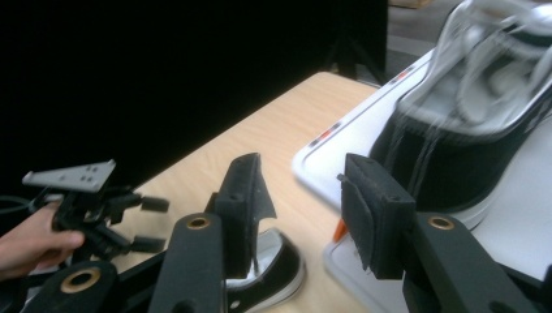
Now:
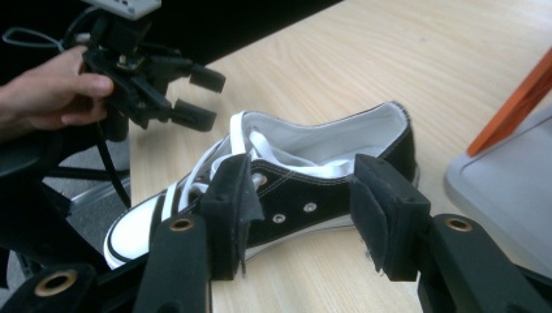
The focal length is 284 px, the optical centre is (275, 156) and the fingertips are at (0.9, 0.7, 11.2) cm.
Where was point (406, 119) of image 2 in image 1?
[281, 240]
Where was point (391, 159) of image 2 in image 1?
[279, 266]
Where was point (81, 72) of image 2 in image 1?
[54, 230]
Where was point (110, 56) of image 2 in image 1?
[78, 213]
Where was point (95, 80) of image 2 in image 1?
[69, 237]
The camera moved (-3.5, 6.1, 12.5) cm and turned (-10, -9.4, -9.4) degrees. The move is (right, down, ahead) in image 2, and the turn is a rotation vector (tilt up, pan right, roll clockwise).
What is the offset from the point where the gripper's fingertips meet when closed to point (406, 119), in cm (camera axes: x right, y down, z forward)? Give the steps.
Match in image 1: (281, 240)
Lens distortion: small
Corrected for the turn = (281, 240) rotated by (10, 9.4, 9.4) degrees = (317, 193)
Shift in x = 317 − 406 = -89 px
Pixels from centre = 317 − 275 = 42 px
Depth = (focal length × move right − pixels from centre × move ahead) / shift = (284 × (-3.5) − 42 × 12.5) / (-89) = (-994 − 525) / (-89) = -1519 / (-89) = 17.1 cm
Right of the camera = (x − centre x) × depth / focal length = (406 − 275) × 17.1 / 284 = 7.9 cm
Down from the camera = (y − centre y) × depth / focal length = (119 − 156) × 17.1 / 284 = -2.2 cm
Offset = (right, down, depth) − fingertips = (7.9, -2.2, 17.1) − (0.9, 0.7, 11.2) = (7.0, -2.9, 5.9) cm
Would the fingertips close on that exact spot? no
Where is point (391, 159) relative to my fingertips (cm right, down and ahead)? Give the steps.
Match in image 1: (279, 266)
Lens distortion: small
Corrected for the turn = (279, 266) rotated by (10, 9.4, 9.4) degrees = (311, 216)
Shift in x = 311 − 391 = -80 px
Pixels from centre = 311 − 275 = 36 px
Depth = (focal length × move right − pixels from centre × move ahead) / shift = (284 × (-3.5) − 36 × 12.5) / (-80) = (-994 − 450) / (-80) = -1444 / (-80) = 18.1 cm
Right of the camera = (x − centre x) × depth / focal length = (391 − 275) × 18.1 / 284 = 7.4 cm
Down from the camera = (y − centre y) × depth / focal length = (159 − 156) × 18.1 / 284 = 0.2 cm
Offset = (right, down, depth) − fingertips = (7.4, 0.2, 18.1) − (0.9, 0.7, 11.2) = (6.5, -0.5, 6.9) cm
Would the fingertips close on that exact spot? no
